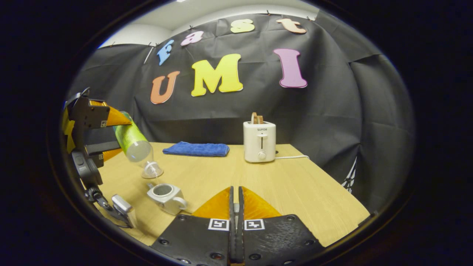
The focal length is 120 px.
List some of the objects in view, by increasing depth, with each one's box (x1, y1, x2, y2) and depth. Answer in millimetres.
1. white mug: [147, 184, 187, 215]; 156 mm
2. white toaster: [243, 122, 276, 163]; 426 mm
3. blue towel: [163, 141, 229, 157]; 594 mm
4. yellow letter M: [191, 54, 243, 96]; 616 mm

